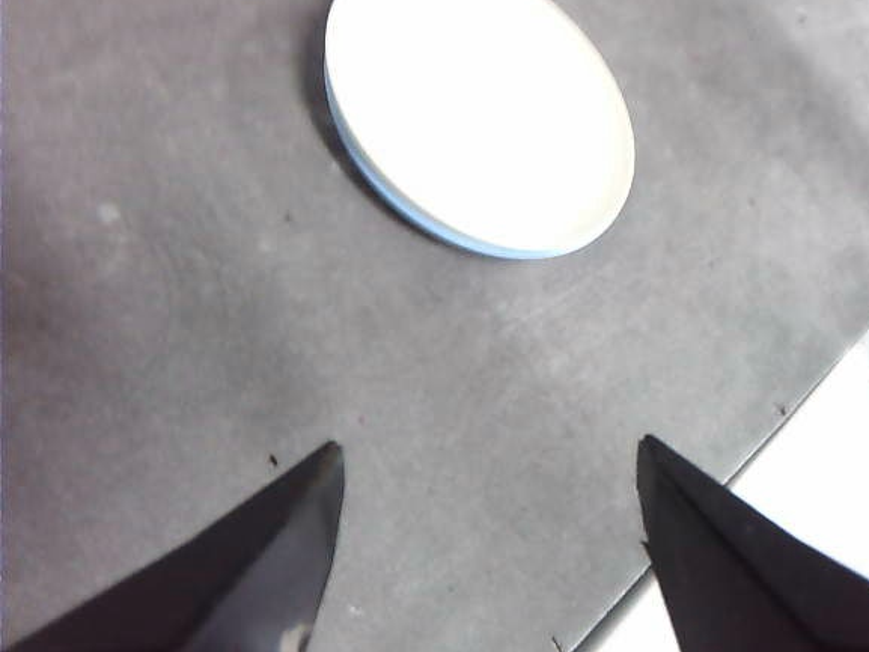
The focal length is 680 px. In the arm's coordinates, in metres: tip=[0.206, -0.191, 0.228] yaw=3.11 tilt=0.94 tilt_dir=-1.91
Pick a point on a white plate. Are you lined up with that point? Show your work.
White plate: pixel (479, 100)
Where the gripper would land, going straight down: (308, 592)
Error right in the image ≈ 0.070 m
Error up in the image ≈ 0.297 m
Image right, in the arm's axes = (cos(yaw), sin(yaw)) = (cos(3.11), sin(3.11)) = (-1.000, 0.032)
Image up, in the arm's axes = (-sin(yaw), cos(yaw)) = (-0.032, -1.000)
Move = error right × image right + error up × image up = 0.070 × (-1.000, 0.032) + 0.297 × (-0.032, -1.000) = (-0.080, -0.295) m
Goal = tip + move = (0.206, -0.191) + (-0.080, -0.295) = (0.126, -0.486) m
Distance to move = √((-0.080)² + (-0.295)²) = 0.306 m
Lined up (within 0.02 m)? 0.306 ≥ 0.02, so no
